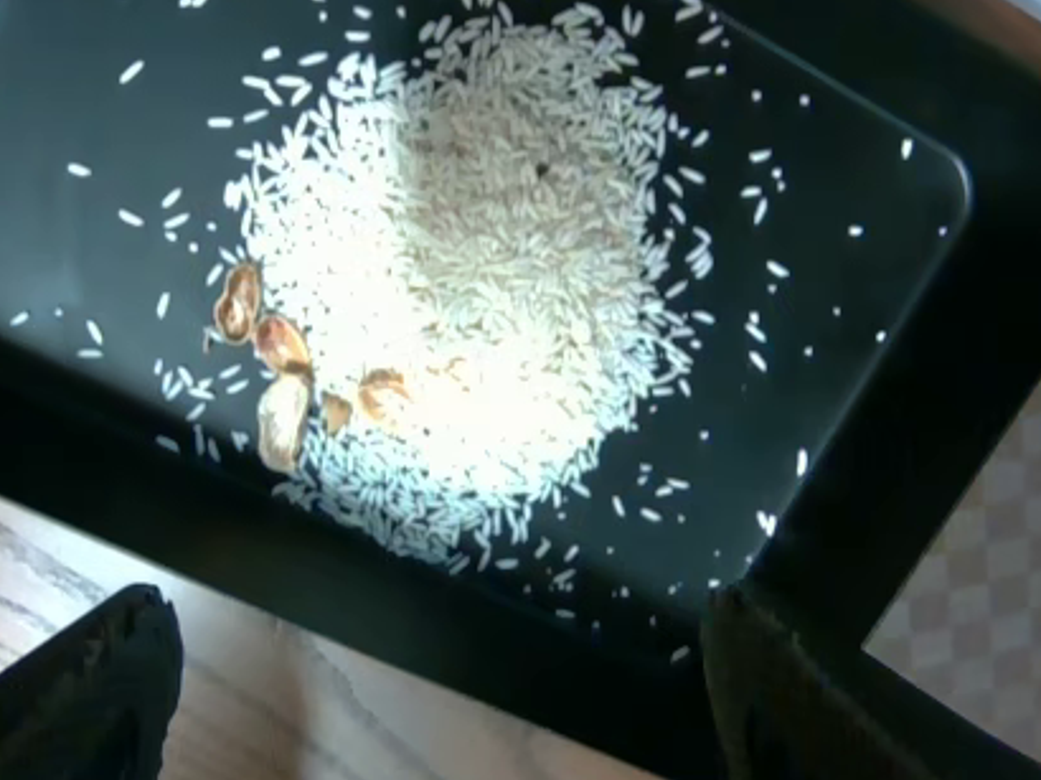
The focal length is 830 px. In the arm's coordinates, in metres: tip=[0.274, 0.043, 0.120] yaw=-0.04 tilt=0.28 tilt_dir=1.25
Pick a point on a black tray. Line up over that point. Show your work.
Black tray: at (996, 217)
Where the gripper would land: (393, 375)
Gap right in the picture ≈ 0.157 m
Gap up in the picture ≈ 0.044 m
Picture right, in the arm's axes = (cos(yaw), sin(yaw)) = (cos(-0.04), sin(-0.04)) = (0.999, -0.040)
Picture up, in the arm's axes = (-sin(yaw), cos(yaw)) = (0.040, 0.999)
Move = gap right × picture right + gap up × picture up = 0.157 × (0.999, -0.040) + 0.044 × (0.040, 0.999) = (0.159, 0.038) m
New position = tip + move = (0.274, 0.043) + (0.159, 0.038) = (0.433, 0.081) m
Distance to move = √(0.159² + 0.038²) = 0.163 m
Already lined up (within 0.02 m)? 0.163 ≥ 0.02, so no
